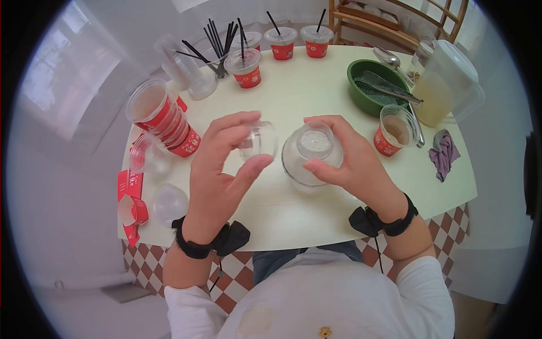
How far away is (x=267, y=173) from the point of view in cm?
33.1

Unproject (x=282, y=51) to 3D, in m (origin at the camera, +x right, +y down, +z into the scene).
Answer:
(0.029, -0.367, 0.414)

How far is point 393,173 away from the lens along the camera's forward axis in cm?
32.3

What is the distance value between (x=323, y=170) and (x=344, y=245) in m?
0.382

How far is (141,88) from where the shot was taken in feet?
0.773

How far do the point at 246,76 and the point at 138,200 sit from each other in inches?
17.81

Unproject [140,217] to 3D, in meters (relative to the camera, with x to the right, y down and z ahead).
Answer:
(-0.354, 0.112, 0.355)

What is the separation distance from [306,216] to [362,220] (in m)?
0.123

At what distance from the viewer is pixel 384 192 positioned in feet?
0.564

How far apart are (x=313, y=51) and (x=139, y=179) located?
0.665 meters

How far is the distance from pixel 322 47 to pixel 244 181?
497mm

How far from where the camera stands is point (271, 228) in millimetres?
336

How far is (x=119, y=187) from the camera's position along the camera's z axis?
43.8 centimetres

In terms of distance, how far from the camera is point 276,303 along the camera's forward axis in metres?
0.206

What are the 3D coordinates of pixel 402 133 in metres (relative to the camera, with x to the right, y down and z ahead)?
(0.295, -0.098, 0.306)

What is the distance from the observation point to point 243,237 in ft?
0.742

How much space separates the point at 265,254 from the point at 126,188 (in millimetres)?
512

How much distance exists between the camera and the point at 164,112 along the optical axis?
0.863 feet
